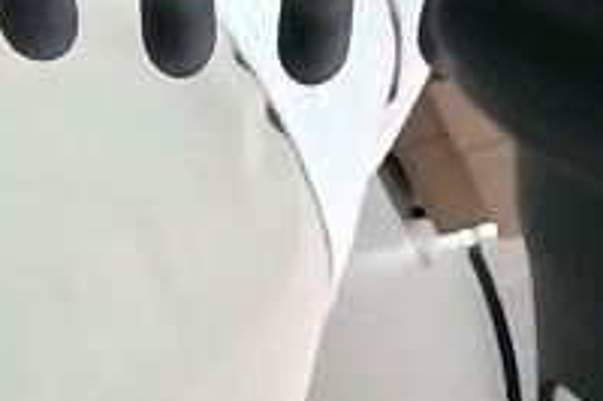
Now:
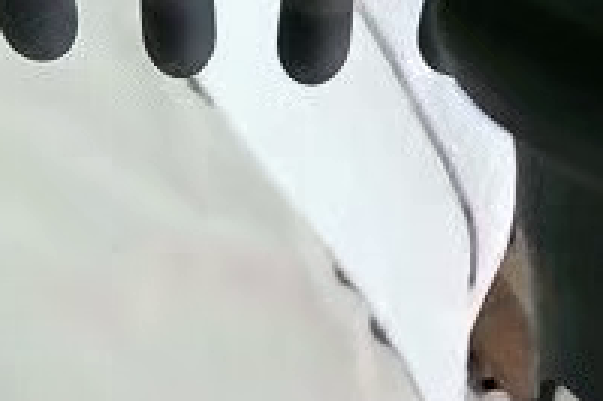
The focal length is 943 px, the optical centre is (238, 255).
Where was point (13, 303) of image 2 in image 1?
out of view
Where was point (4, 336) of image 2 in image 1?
out of view
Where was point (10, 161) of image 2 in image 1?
out of view
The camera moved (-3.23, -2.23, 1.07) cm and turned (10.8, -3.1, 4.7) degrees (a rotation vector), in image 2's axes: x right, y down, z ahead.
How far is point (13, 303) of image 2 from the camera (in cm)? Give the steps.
In image 1: out of view, so can't triangulate
Estimated depth ≈ 32.6 cm
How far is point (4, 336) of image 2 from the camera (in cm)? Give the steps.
In image 1: out of view, so can't triangulate
Estimated depth ≈ 31.7 cm
